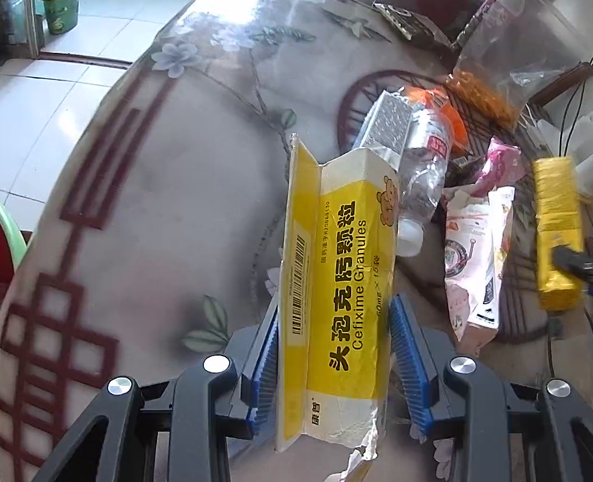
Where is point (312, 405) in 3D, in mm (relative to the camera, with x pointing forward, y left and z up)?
(105, -4, -58)

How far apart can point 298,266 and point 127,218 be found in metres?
0.173

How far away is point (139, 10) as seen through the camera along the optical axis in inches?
55.84

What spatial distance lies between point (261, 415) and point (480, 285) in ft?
0.700

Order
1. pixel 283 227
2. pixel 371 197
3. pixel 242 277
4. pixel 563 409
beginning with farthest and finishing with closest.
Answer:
pixel 283 227, pixel 242 277, pixel 371 197, pixel 563 409

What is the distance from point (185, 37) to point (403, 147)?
289 millimetres

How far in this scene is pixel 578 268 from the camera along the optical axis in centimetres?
17.6

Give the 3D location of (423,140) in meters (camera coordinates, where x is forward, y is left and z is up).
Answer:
(0.282, -0.117, 0.094)

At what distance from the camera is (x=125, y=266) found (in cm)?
21.0

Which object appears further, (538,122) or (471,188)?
(538,122)

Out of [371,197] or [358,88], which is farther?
[358,88]

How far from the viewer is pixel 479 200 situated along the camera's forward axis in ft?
0.969

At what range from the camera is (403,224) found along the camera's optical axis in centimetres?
25.0

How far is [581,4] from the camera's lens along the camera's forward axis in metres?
0.492

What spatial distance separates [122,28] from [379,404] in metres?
1.972

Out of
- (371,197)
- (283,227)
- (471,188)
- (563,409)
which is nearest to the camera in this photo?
(563,409)

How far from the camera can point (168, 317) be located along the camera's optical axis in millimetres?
207

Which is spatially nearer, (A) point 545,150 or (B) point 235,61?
(B) point 235,61

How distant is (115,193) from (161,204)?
0.133ft

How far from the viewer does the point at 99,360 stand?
7.01 inches

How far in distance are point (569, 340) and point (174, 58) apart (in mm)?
616

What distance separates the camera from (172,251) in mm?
226

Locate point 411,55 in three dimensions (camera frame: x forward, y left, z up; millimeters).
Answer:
(490, -196, 328)
